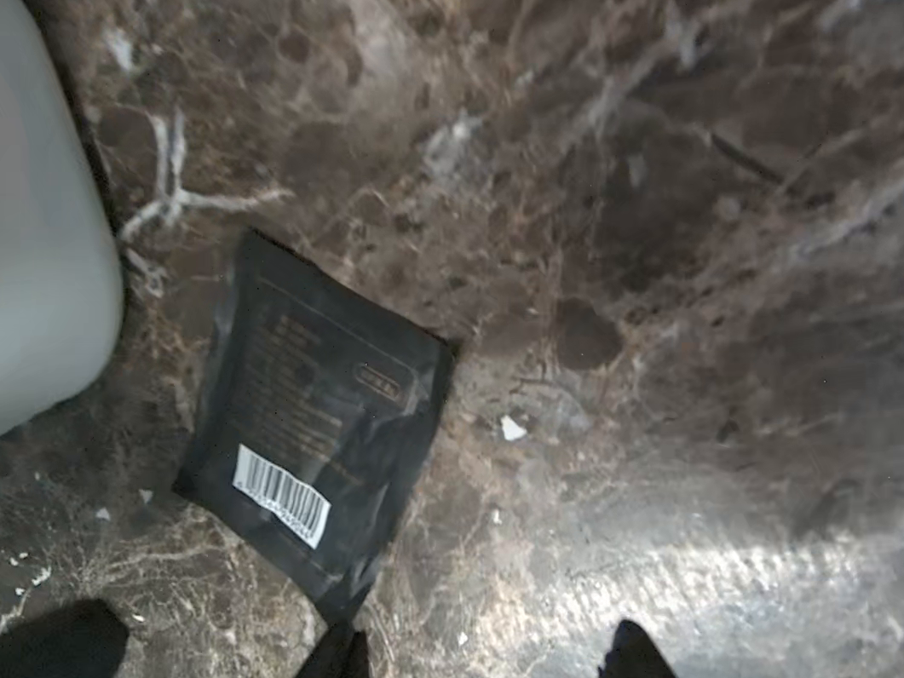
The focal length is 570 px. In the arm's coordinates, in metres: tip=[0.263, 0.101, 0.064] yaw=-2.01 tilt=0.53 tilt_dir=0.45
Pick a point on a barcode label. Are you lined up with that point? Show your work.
Barcode label: at (265, 480)
Going straight down, the gripper lands at: (568, 504)
Offset right in the image ≈ -0.096 m
Offset up in the image ≈ -0.010 m, after correcting for the viewing angle (in raw pixels, the point is above the landing spot)
Image right, in the arm's axes = (cos(yaw), sin(yaw)) = (cos(-2.01), sin(-2.01)) = (-0.425, -0.905)
Image up, in the arm's axes = (-sin(yaw), cos(yaw)) = (0.905, -0.425)
Move = offset right * image right + offset up * image up = -0.096 * (-0.425, -0.905) + (-0.010) * (0.905, -0.425) = (0.032, 0.091) m
New position = tip + move = (0.263, 0.101) + (0.032, 0.091) = (0.295, 0.192) m
Distance to move = sqrt(0.032^2 + 0.091^2) = 0.096 m
Lined up (within 0.02 m)? 0.096 >= 0.02, so no
